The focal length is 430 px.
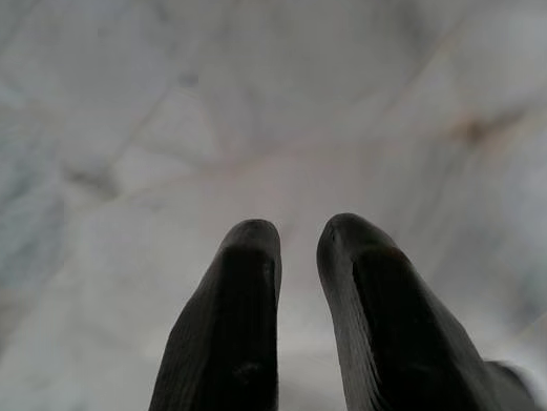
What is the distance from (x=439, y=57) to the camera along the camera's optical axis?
69.1 centimetres

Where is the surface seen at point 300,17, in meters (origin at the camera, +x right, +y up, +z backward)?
(0.050, 0.346, -0.788)

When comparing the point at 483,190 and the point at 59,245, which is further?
the point at 59,245

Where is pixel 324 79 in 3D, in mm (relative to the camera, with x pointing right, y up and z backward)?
(91, 222, -756)

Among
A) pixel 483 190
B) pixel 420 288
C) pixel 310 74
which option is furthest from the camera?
pixel 310 74

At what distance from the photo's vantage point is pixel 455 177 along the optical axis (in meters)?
0.65

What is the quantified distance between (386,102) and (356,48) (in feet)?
0.40

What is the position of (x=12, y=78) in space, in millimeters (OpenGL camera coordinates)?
(-511, 248, -828)

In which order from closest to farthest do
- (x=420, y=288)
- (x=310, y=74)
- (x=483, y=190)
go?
1. (x=420, y=288)
2. (x=483, y=190)
3. (x=310, y=74)

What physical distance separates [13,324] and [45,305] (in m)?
0.08

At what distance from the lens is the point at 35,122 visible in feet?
2.68

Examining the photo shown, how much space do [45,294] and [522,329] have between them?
80.9 centimetres

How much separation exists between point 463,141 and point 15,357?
0.88 m

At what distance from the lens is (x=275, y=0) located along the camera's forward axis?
797 mm

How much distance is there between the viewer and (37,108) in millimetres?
817

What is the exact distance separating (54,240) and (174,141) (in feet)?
0.97

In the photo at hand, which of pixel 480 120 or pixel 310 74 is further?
pixel 310 74

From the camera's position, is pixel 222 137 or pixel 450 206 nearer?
pixel 450 206

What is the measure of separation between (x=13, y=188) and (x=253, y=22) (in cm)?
55.7

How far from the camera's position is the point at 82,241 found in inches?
31.03

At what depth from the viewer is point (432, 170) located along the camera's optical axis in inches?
25.88

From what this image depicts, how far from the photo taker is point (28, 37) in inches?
32.59

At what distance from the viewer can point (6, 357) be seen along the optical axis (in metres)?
0.80
